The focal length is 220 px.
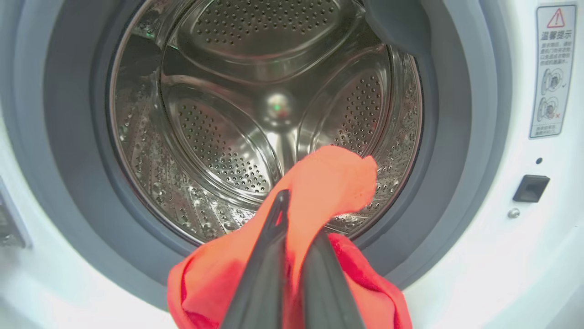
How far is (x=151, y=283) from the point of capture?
21.6cm

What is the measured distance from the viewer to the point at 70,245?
0.578ft

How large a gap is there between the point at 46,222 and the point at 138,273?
0.289 feet

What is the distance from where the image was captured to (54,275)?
0.170 metres

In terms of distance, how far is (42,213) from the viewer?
162 mm

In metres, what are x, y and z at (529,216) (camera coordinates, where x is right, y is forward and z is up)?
(0.171, 0.150, -0.030)

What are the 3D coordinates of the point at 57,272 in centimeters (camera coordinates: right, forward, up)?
(-19.0, 17.2, -7.9)

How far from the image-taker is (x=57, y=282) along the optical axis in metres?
0.171

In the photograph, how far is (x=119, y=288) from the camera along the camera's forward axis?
0.190 metres

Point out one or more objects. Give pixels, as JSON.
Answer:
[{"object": "washing machine", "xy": [501, 256]}]

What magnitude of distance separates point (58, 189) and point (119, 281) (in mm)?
94

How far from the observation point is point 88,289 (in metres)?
0.180

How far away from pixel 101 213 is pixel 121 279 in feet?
0.243

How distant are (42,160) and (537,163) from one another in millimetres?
355

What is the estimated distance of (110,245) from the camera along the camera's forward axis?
0.213 m
